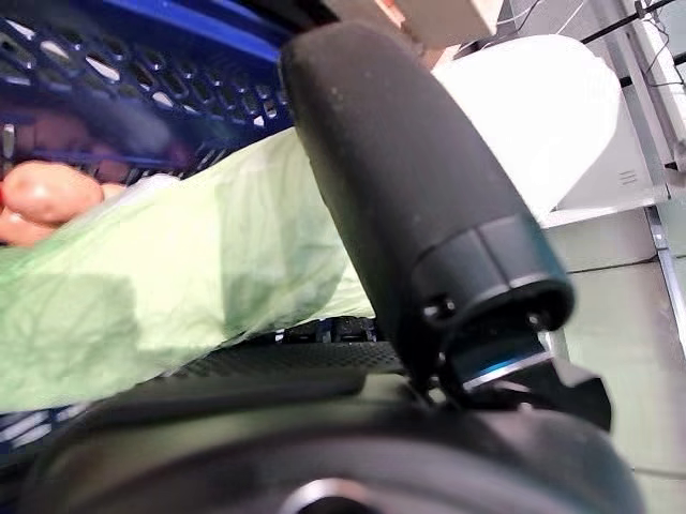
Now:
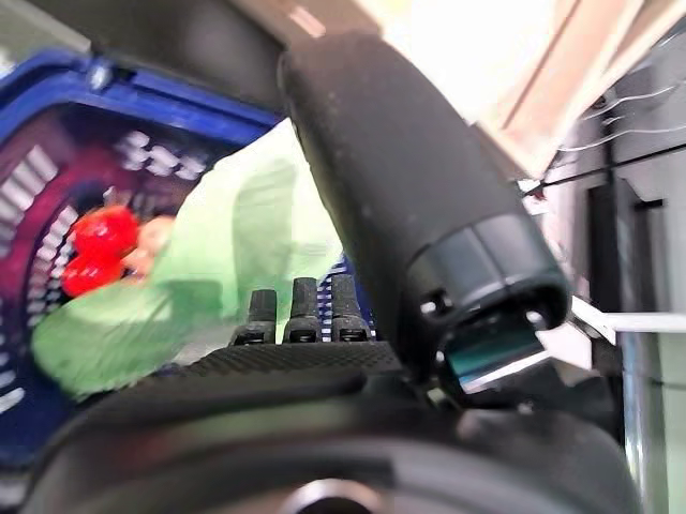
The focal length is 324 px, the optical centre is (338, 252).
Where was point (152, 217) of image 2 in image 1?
[14, 164]
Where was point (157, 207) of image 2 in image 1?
[18, 145]
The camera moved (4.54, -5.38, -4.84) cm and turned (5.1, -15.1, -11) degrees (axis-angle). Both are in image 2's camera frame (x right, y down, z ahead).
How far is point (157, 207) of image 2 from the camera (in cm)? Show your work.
Same point in image 1: (18, 145)
Lens distortion: small
Corrected for the turn = (18, 145) rotated by (-5.1, 15.1, 11) degrees = (177, 152)
Disparity in y = 152 - 207 = -55 px
Pixels from centre = 152 - 252 = -100 px
Depth = (focal length * move down - pixels from centre * move ahead) / disparity = (324 * (-5.38) - (-100) * (-4.84)) / (-55) = (-1743.12 - 484) / (-55) = -2227.12 / (-55) = 40.5 cm
